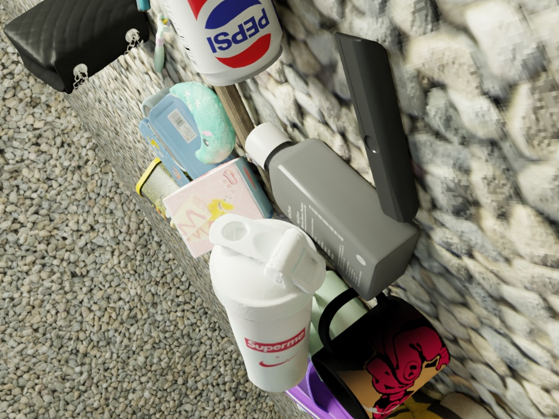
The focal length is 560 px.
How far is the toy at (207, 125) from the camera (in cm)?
64.9
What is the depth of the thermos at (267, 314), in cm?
53.5
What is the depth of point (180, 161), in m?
0.710
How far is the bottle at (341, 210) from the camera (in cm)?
48.0
